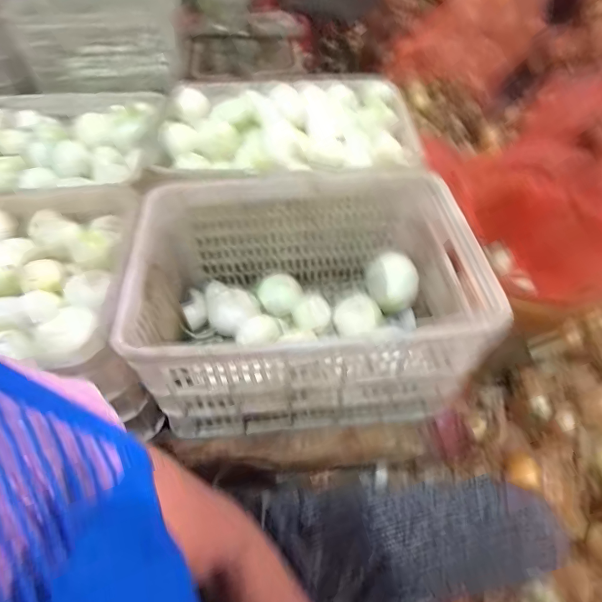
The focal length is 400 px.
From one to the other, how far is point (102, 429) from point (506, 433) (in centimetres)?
82.7

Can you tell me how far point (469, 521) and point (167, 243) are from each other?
2.252 ft

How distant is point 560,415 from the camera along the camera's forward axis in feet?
2.43

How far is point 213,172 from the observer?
730mm

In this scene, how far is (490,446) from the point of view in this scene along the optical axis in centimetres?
80.6

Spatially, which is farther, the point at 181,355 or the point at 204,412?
the point at 204,412

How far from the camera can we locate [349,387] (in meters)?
0.63

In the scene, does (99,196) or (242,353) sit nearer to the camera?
(242,353)

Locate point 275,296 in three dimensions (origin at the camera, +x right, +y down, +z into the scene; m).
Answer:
(-0.051, -0.010, 0.823)

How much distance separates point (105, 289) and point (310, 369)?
31.6 centimetres

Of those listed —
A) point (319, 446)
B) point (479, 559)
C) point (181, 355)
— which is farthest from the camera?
point (319, 446)

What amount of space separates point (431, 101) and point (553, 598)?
1.41m

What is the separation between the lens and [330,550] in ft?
1.36

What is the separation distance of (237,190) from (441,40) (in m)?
1.27

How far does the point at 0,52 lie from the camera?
4.135ft

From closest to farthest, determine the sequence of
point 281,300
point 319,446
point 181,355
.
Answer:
point 181,355 < point 319,446 < point 281,300

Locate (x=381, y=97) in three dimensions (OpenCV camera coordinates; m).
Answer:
(0.181, -0.455, 0.897)

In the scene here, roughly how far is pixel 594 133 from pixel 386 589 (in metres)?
1.15

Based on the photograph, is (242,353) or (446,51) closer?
(242,353)

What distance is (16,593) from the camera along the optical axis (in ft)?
0.49

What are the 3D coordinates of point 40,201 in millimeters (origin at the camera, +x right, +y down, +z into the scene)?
(-451, -172, 699)

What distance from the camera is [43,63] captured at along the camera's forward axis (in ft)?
4.41

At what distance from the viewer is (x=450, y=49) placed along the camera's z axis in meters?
1.51
